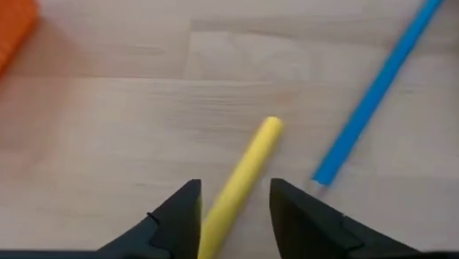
- Which gripper-frame move puts the fingers right at the blue pen at pixel <383, 80>? Give it in cm. Just the number. Positive means right and down and forward.
= [8.1, -3.3, 5.3]
- Along the gripper's forward direction, how far do the fingertips have left to the yellow pencil at pixel <239, 183>? Give it in cm. Just the number.
= 1.8
- How far apart sideways are the gripper tips and the yellow pencil at pixel <239, 183>, and in what direction? Give it in cm. Just the number. Use signs: + is right.
= 0.4
